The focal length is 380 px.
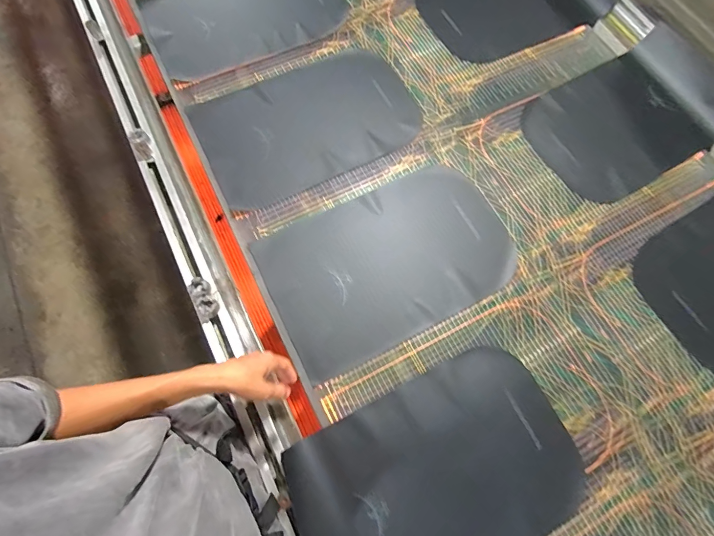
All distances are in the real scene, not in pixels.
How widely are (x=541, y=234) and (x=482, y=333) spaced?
0.864 feet

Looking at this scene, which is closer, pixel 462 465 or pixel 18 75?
pixel 462 465

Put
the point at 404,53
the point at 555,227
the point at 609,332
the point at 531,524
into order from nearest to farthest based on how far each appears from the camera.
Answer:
the point at 531,524 < the point at 609,332 < the point at 555,227 < the point at 404,53

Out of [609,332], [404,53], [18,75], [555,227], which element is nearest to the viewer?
[609,332]

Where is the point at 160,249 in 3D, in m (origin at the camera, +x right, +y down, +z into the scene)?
(-0.793, -0.076, 1.522)

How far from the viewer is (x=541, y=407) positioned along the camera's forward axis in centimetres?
68.1

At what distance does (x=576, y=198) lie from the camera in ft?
2.821

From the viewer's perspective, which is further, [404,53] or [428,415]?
[404,53]

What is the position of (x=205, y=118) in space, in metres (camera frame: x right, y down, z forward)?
(-0.333, -0.328, 0.828)

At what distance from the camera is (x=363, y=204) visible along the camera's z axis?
82.5cm

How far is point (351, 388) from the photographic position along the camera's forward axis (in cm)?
70.1

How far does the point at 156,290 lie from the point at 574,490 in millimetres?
1458

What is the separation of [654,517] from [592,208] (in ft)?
1.957

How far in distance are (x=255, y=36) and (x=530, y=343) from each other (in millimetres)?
998

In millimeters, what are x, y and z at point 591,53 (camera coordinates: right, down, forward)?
(624, -571, 1007)

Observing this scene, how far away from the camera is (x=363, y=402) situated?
694mm

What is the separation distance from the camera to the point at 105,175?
5.020 ft

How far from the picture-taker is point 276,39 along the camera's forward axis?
1007 millimetres

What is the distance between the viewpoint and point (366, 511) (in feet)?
2.122

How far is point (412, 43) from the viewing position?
100.7cm

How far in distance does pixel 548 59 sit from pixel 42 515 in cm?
125.5

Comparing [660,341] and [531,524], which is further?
[660,341]

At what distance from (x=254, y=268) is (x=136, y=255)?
3.303 ft
